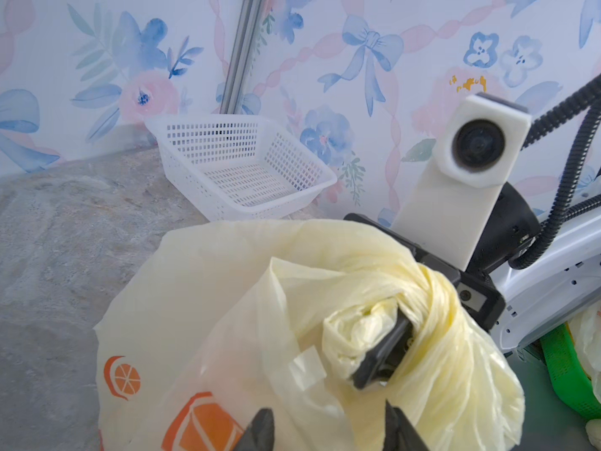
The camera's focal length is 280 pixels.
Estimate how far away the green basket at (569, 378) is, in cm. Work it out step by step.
True span ~ 8.6 cm
Edges: (553, 388), (584, 372)
Apparent span = sqrt((584 - 553)**2 + (388 - 372)**2) = 35 px
Distance from the camera = focal length * true span / apparent span = 280 * 8.6 / 35 = 68.8 cm
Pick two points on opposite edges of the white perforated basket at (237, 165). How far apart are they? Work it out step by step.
True span ~ 36.0 cm
Edges: (163, 168), (325, 165)
Apparent span = sqrt((325 - 163)**2 + (168 - 165)**2) = 162 px
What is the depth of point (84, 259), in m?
0.398
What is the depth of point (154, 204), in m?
0.519
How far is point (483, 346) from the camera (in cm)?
12.5
